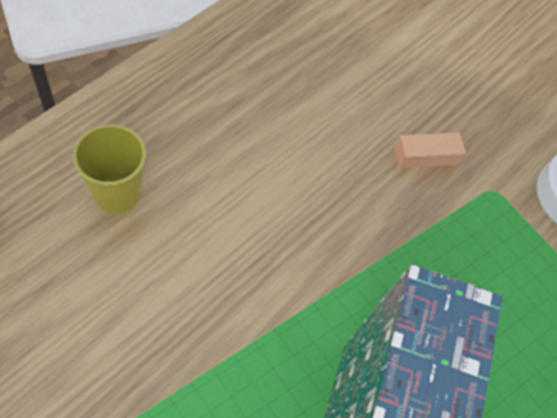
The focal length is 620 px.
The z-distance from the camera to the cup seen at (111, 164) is 66.9 centimeters.
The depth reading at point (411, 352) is 41.8 centimeters.
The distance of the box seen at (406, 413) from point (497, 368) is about 28.5 centimeters.
